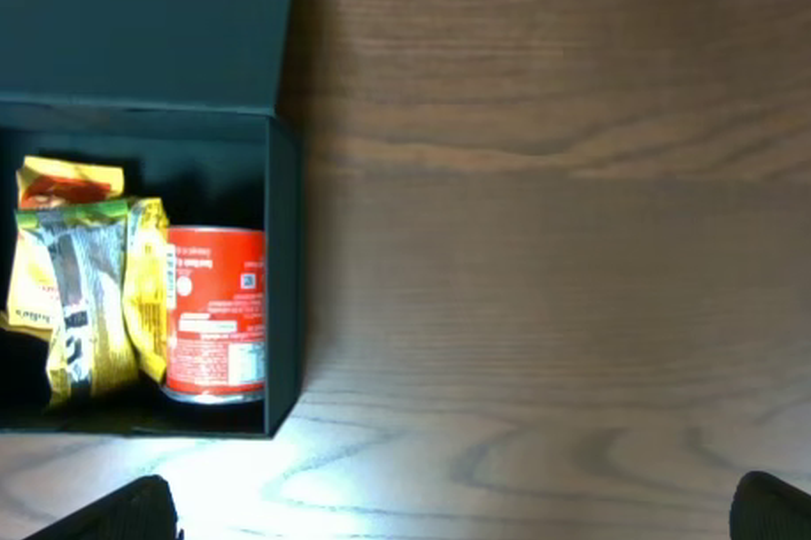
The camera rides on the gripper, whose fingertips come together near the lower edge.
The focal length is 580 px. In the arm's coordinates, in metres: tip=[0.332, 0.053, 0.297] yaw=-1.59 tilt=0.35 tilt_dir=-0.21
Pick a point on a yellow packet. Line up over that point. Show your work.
Yellow packet: pixel (144, 277)
Going straight down, the gripper lands at: (417, 319)
Offset right in the picture ≈ -0.167 m
Offset up in the picture ≈ 0.031 m
Picture right, in the arm's axes = (cos(yaw), sin(yaw)) = (cos(-1.59), sin(-1.59)) = (-0.019, -1.000)
Picture up, in the arm's axes = (-sin(yaw), cos(yaw)) = (1.000, -0.019)
Move = offset right × picture right + offset up × picture up = -0.167 × (-0.019, -1.000) + 0.031 × (1.000, -0.019) = (0.034, 0.166) m
Goal = tip + move = (0.332, 0.053) + (0.034, 0.166) = (0.366, 0.219) m
Length of the move = √(0.034² + 0.166²) = 0.169 m
Lined up before moving (within 0.02 m)? 0.169 ≥ 0.02, so no
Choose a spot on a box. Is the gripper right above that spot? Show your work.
Box: pixel (124, 78)
Going straight down, the gripper lands at: (417, 319)
Offset right in the picture ≈ -0.154 m
Offset up in the picture ≈ 0.136 m
Picture right, in the arm's axes = (cos(yaw), sin(yaw)) = (cos(-1.59), sin(-1.59)) = (-0.019, -1.000)
Picture up, in the arm's axes = (-sin(yaw), cos(yaw)) = (1.000, -0.019)
Move = offset right × picture right + offset up × picture up = -0.154 × (-0.019, -1.000) + 0.136 × (1.000, -0.019) = (0.139, 0.151) m
Goal = tip + move = (0.332, 0.053) + (0.139, 0.151) = (0.471, 0.204) m
Length of the move = √(0.139² + 0.151²) = 0.205 m
Lined up (within 0.02 m)? 0.205 ≥ 0.02, so no
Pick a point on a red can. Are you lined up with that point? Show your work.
Red can: pixel (215, 255)
Going straight down, the gripper lands at: (417, 319)
Offset right in the picture ≈ -0.116 m
Offset up in the picture ≈ 0.044 m
Picture right, in the arm's axes = (cos(yaw), sin(yaw)) = (cos(-1.59), sin(-1.59)) = (-0.019, -1.000)
Picture up, in the arm's axes = (-sin(yaw), cos(yaw)) = (1.000, -0.019)
Move = offset right × picture right + offset up × picture up = -0.116 × (-0.019, -1.000) + 0.044 × (1.000, -0.019) = (0.046, 0.115) m
Goal = tip + move = (0.332, 0.053) + (0.046, 0.115) = (0.378, 0.168) m
Length of the move = √(0.046² + 0.115²) = 0.124 m
Lined up (within 0.02 m)? 0.124 ≥ 0.02, so no
